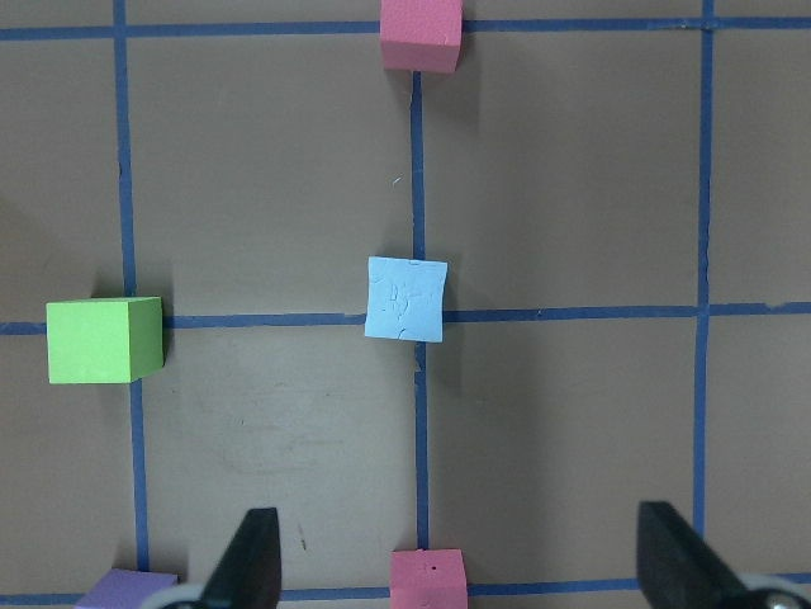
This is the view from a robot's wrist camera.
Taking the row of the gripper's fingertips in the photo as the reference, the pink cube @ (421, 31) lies above it.
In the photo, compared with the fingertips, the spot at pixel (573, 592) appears lower.
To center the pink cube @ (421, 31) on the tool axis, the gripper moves 1 cm left and 23 cm up.
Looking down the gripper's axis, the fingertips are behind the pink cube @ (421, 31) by 30 cm.
